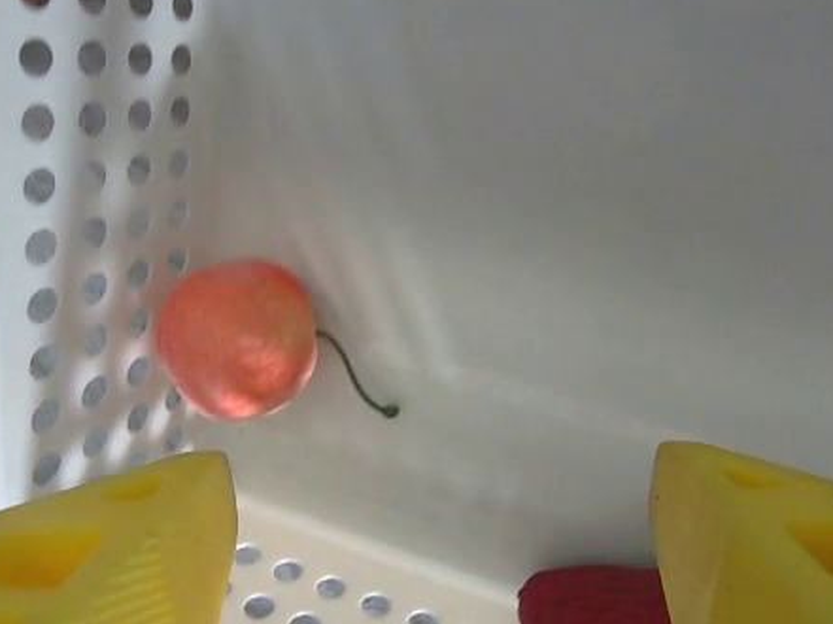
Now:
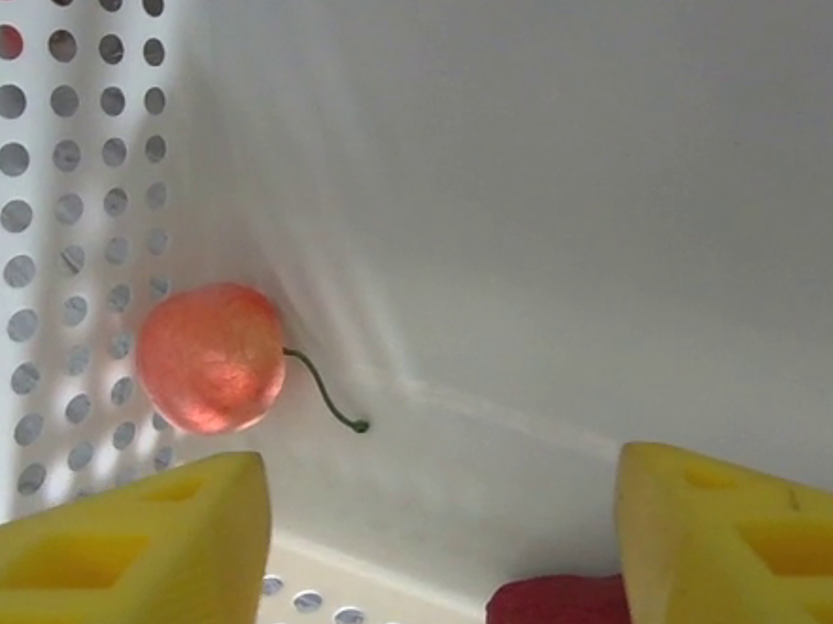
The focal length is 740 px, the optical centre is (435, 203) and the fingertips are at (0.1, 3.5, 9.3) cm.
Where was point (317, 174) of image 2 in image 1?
[358, 146]
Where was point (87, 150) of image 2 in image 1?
[113, 113]
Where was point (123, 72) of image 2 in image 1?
[152, 27]
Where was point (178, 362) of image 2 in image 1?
[210, 346]
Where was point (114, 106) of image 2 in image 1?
[141, 65]
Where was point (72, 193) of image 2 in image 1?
[96, 161]
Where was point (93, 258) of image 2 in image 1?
[114, 230]
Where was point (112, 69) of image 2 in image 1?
[141, 22]
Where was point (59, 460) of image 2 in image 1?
[74, 447]
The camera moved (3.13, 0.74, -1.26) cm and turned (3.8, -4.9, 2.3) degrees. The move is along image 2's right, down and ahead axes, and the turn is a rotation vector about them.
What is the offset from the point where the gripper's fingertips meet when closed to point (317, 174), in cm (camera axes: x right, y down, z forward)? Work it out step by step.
In image 1: (358, 146)
Lens distortion: small
Corrected for the turn = (358, 146) rotated by (-3.8, 4.9, -2.3) degrees = (420, 197)
Shift in x = 420 - 317 = 103 px
Pixels from centre = 420 - 435 = -15 px
Depth = (focal length · move right - pixels from centre · move ahead) / shift = (740 · 3.13 - (-15) · (-1.26)) / 103 = (2316.2 - 18.9) / 103 = 2297.3 / 103 = 22.3 cm
Right of the camera = (x - centre x) · depth / focal length = (317 - 435) · 22.3 / 740 = -3.6 cm
Down from the camera = (y - centre y) · depth / focal length = (174 - 203) · 22.3 / 740 = -0.9 cm
Offset = (right, down, depth) - fingertips = (-3.6, -0.9, 22.3) - (0.1, 3.5, 9.3) = (-3.7, -4.4, 13.0) cm
If I closed now, would that point be between the fingertips? no
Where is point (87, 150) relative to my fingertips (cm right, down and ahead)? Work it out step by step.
In image 1: (113, 113)
Lens distortion: small
Corrected for the turn = (113, 113) rotated by (-3.8, 4.9, -2.3) degrees = (185, 176)
Shift in x = 185 - 87 = 98 px
Pixels from centre = 185 - 435 = -250 px
Depth = (focal length · move right - pixels from centre · move ahead) / shift = (740 · 3.13 - (-250) · (-1.26)) / 98 = (2316.2 - 315) / 98 = 2001.2 / 98 = 20.4 cm
Right of the camera = (x - centre x) · depth / focal length = (87 - 435) · 20.4 / 740 = -9.6 cm
Down from the camera = (y - centre y) · depth / focal length = (150 - 203) · 20.4 / 740 = -1.5 cm
Offset = (right, down, depth) - fingertips = (-9.6, -1.5, 20.4) - (0.1, 3.5, 9.3) = (-9.7, -5.0, 11.1) cm
If I closed now, would that point be between the fingertips? no
